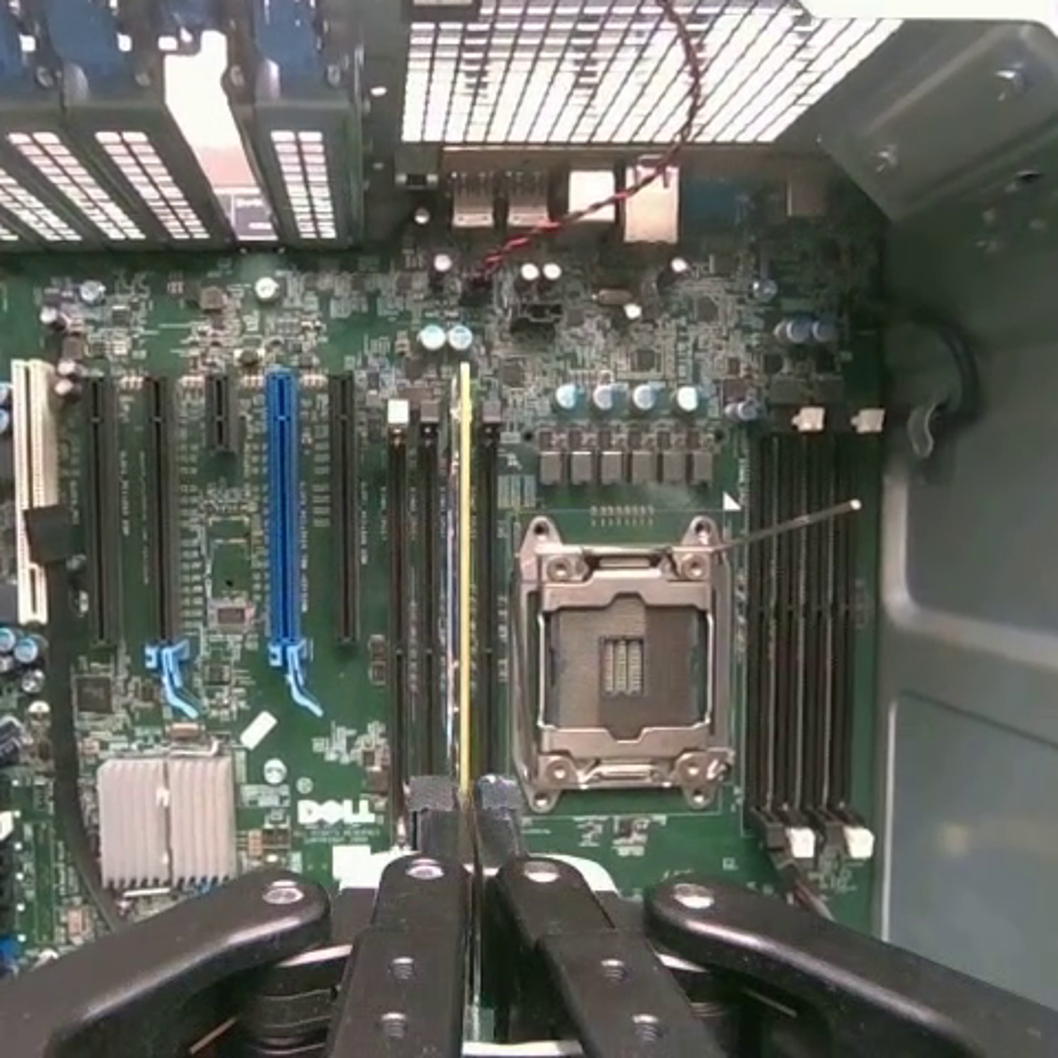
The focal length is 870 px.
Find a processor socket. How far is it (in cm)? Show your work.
Position in the image: (622, 629)
Endpoints: (619, 548), (622, 789)
Size in the image = √((622 - 619)² + (789 - 548)²) = 241 px
Physical size ≈ 8.4 cm
Depth = focal length × physical size / size in the image = 870 × 8.4 / 241 = 30.3 cm
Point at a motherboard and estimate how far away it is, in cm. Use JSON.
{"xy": [417, 512], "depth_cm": 29.8}
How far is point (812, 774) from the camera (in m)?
0.30
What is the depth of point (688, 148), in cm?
26.1
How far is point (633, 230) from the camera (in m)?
0.27
